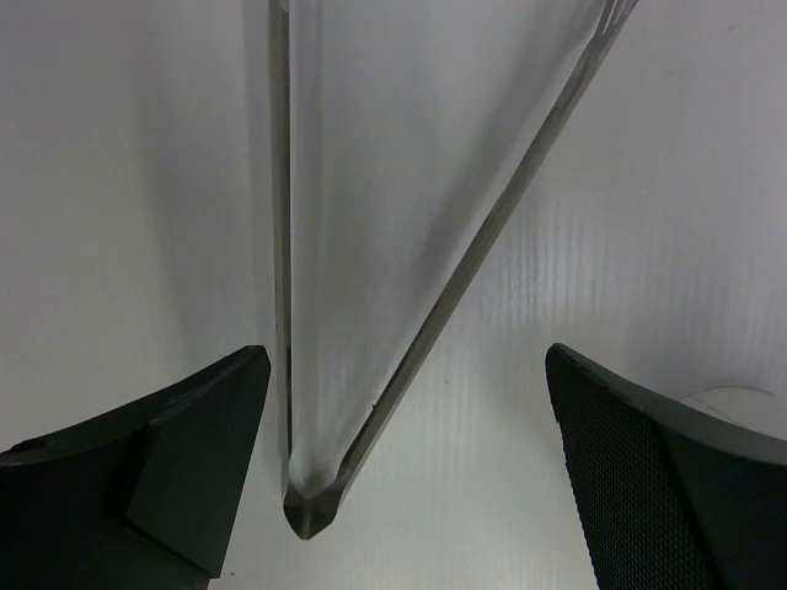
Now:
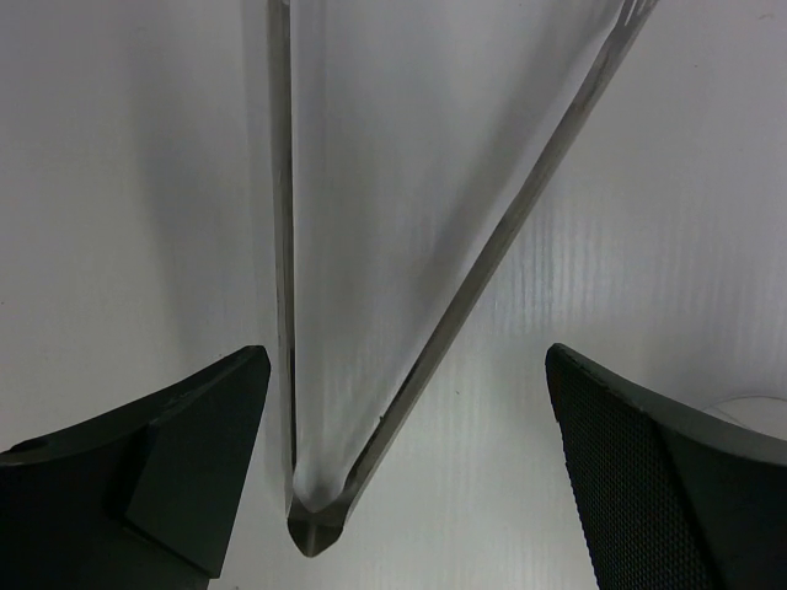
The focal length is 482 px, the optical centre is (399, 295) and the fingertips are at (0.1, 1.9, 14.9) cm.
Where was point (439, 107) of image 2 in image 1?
[428, 113]
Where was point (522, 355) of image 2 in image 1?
[509, 346]
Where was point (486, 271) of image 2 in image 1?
[472, 265]
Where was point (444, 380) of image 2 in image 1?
[434, 367]
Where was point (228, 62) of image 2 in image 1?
[230, 65]
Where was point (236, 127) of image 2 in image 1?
[237, 127]
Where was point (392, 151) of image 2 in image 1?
[384, 154]
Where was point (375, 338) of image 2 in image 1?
[367, 329]
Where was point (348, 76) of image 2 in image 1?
[343, 83]
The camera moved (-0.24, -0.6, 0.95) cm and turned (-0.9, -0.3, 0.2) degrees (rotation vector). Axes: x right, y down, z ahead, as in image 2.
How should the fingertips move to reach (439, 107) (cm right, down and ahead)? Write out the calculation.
Same point in image 1: (428, 113)
Lens distortion: small
Corrected for the turn = (428, 113) rotated by (0.9, 0.3, -0.2) degrees = (430, 104)
Parallax in x = 430 - 439 = -9 px, too small to triangulate
Depth ~ 16.9 cm
Right of the camera = (x - centre x) * depth / focal length = (439 - 399) * 16.9 / 482 = 1.4 cm
Down from the camera = (y - centre y) * depth / focal length = (107 - 295) * 16.9 / 482 = -6.6 cm
From the fingertips = (right, down, depth) - fingertips = (1.4, -6.6, 16.9) - (0.1, 1.9, 14.9) = (1.3, -8.5, 2.0) cm
If I closed now, would that point be between the fingertips? no
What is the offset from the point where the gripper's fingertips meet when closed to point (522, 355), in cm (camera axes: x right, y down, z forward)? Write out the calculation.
Same point in image 1: (509, 346)
Lens distortion: small
Corrected for the turn = (509, 346) rotated by (0.9, 0.3, -0.2) degrees = (512, 338)
Parallax in y = 338 - 355 = -17 px
Pixels from centre = 338 - 295 = 43 px
Depth = (focal length * move down - pixels from centre * move ahead) / parallax = (482 * (-0.6) - 43 * 0.95) / (-17) = (-289.2 - 40.85) / (-17) = -330.05 / (-17) = 19.4 cm
Right of the camera = (x - centre x) * depth / focal length = (522 - 399) * 19.4 / 482 = 5.0 cm
Down from the camera = (y - centre y) * depth / focal length = (355 - 295) * 19.4 / 482 = 2.4 cm
From the fingertips = (right, down, depth) - fingertips = (5.0, 2.4, 19.4) - (0.1, 1.9, 14.9) = (4.9, 0.5, 4.5) cm
If I closed now, would that point be between the fingertips? no
